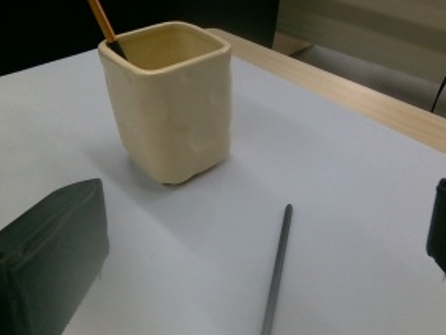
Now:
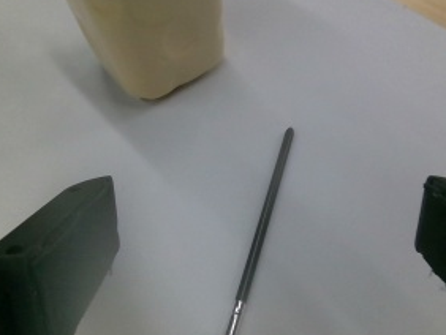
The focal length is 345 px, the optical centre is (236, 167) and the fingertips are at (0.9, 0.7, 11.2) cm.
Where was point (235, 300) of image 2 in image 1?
out of view
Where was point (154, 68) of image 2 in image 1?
[179, 158]
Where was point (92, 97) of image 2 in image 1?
[121, 183]
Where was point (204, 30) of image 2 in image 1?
[219, 131]
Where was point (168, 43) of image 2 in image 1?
[193, 139]
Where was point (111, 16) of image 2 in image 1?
[155, 118]
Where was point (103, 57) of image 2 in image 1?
[136, 151]
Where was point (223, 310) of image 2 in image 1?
out of view
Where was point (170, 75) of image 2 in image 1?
[191, 163]
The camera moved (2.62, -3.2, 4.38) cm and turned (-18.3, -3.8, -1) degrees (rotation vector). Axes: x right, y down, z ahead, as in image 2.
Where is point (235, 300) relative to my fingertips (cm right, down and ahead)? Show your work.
Match in image 1: out of view, so can't triangulate
Estimated depth ≈ 17.4 cm
Right of the camera = (x - centre x) * depth / focal length = (235 - 236) * 17.4 / 345 = -0.1 cm
Down from the camera = (y - centre y) * depth / focal length = (300 - 167) * 17.4 / 345 = 6.7 cm
Offset = (right, down, depth) - fingertips = (-0.1, 6.7, 17.4) - (0.9, 0.7, 11.2) = (-1.0, 6.0, 6.2) cm
Is that point where the fingertips would close? no
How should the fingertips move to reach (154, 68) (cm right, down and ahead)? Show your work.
Match in image 1: (179, 158)
Lens distortion: small
Without the rotation = (179, 158) rotated by (18.3, 3.8, 1) degrees = (201, 43)
Parallax in x = 201 - 154 = 47 px
Pixels from centre = 201 - 236 = -35 px
Depth = (focal length * move right - pixels from centre * move ahead) / parallax = (345 * 2.62 - (-35) * 4.38) / 47 = (903.9 - (-153.3)) / 47 = 1057.2 / 47 = 22.5 cm
Right of the camera = (x - centre x) * depth / focal length = (154 - 236) * 22.5 / 345 = -5.3 cm
Down from the camera = (y - centre y) * depth / focal length = (68 - 167) * 22.5 / 345 = -6.5 cm
Offset = (right, down, depth) - fingertips = (-5.3, -6.5, 22.5) - (0.9, 0.7, 11.2) = (-6.2, -7.2, 11.3) cm
Is that point where the fingertips would close? no
